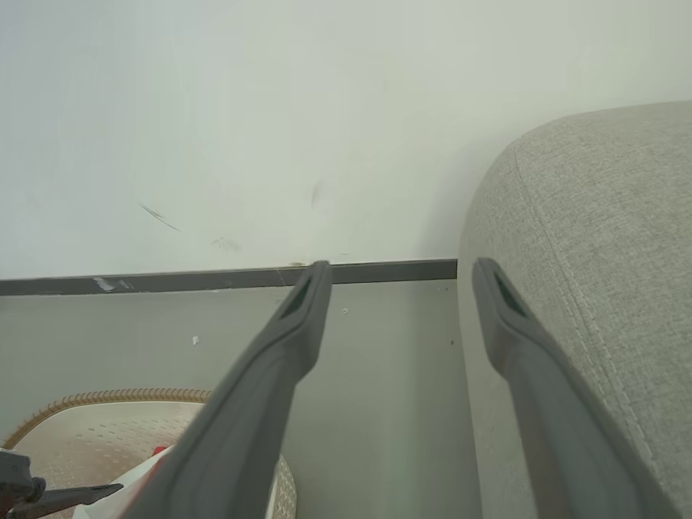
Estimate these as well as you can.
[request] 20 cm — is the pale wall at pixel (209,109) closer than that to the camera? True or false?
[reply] false
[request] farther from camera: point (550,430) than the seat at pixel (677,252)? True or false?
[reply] false
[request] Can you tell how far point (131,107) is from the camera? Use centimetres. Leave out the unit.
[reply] 44.4
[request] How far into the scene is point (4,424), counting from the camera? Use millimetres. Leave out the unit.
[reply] 557
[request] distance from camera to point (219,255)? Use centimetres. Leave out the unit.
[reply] 62.1
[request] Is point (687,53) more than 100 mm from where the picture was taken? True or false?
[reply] true
